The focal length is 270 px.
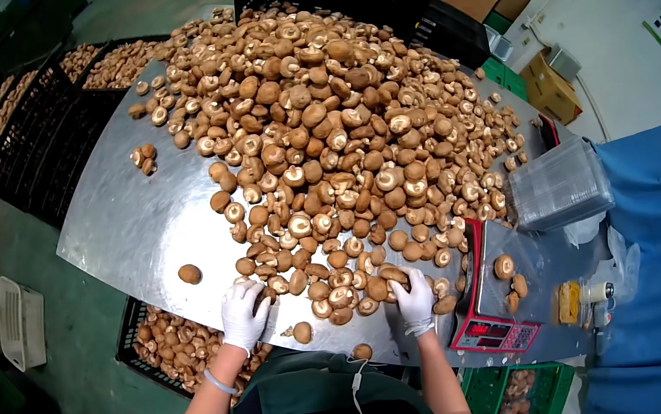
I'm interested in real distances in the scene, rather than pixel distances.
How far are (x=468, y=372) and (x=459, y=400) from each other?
0.547 meters

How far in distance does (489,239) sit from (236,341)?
1.868 feet

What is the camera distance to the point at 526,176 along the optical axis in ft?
1.989

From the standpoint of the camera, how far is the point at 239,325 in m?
0.403

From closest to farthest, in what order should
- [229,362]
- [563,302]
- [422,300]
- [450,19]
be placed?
[229,362], [422,300], [563,302], [450,19]

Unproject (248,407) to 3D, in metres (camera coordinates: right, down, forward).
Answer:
(-0.098, 0.232, 0.237)

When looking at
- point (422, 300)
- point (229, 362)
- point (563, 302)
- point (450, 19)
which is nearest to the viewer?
point (229, 362)

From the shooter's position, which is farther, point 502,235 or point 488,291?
point 502,235

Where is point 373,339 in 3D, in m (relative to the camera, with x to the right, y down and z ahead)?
(0.094, 0.287, 0.523)

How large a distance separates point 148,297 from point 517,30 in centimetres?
300.2

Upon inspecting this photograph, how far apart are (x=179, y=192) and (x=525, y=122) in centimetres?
136.5

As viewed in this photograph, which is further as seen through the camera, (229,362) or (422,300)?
(422,300)

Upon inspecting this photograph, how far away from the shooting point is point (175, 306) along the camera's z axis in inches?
19.02

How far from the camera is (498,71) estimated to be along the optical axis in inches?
55.57

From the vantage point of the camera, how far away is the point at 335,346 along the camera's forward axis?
1.662 ft

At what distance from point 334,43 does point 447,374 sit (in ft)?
2.245

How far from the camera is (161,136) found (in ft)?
2.070

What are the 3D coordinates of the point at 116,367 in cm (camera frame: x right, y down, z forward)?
(-126.0, 89.8, 95.6)

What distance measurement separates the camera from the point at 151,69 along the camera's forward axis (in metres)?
0.654

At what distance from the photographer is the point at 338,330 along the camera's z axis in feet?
1.702

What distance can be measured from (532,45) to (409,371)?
2.480 metres

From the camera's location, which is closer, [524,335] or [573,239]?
[524,335]

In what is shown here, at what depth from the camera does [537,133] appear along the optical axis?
3.065ft
